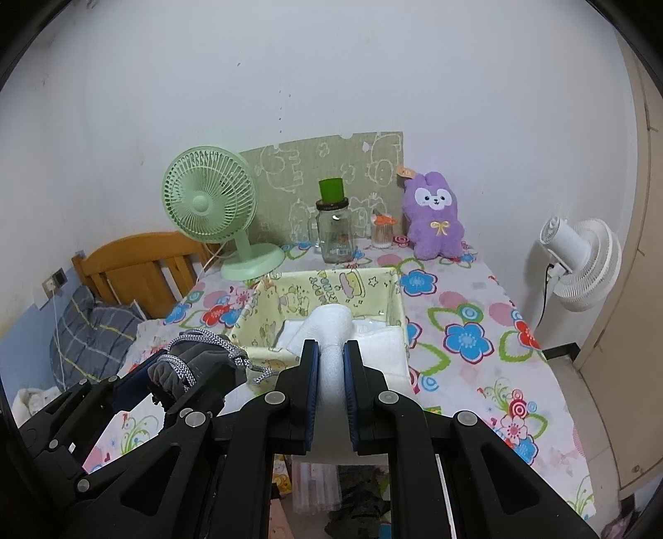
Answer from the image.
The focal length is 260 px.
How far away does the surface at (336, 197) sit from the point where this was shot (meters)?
Approximately 0.514m
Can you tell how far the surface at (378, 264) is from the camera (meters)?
Approximately 0.555m
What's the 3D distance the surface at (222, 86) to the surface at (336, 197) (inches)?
Approximately 17.8in
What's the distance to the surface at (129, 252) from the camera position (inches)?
Approximately 29.5in
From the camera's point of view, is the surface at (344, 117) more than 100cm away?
No
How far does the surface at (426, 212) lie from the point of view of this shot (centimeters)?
Approximately 52.5cm
